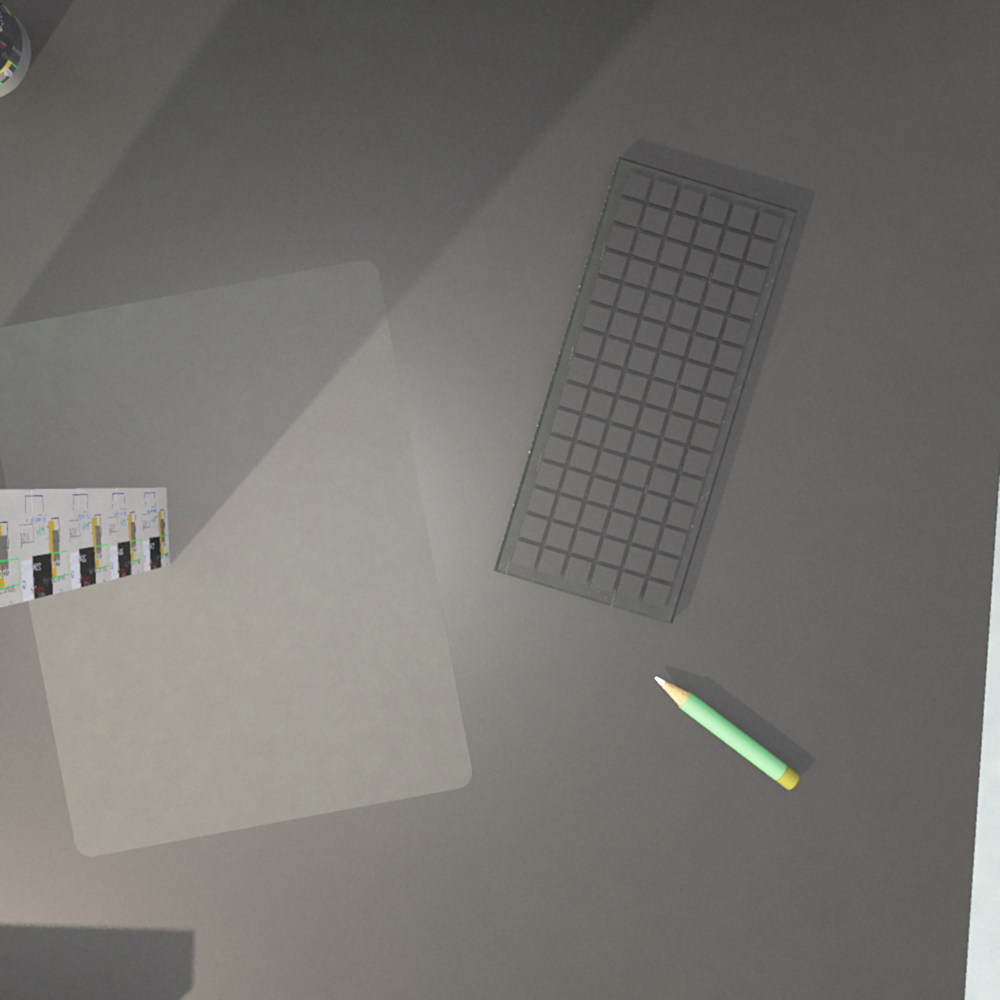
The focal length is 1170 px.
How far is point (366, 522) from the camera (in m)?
0.830
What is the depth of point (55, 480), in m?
0.830
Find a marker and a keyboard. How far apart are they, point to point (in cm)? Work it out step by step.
Marker: pixel (732, 735), depth ≈ 82.0 cm
Keyboard: pixel (645, 390), depth ≈ 81.5 cm
Difference across the image ≈ 24.8 cm
Depth difference = 82.0 - 81.5 = 0.5 cm
Straight-line distance = sqrt(difference across the image^2 + depth difference^2) = sqrt(24.8^2 + 0.5^2) = 24.8 cm
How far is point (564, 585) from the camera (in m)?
0.817
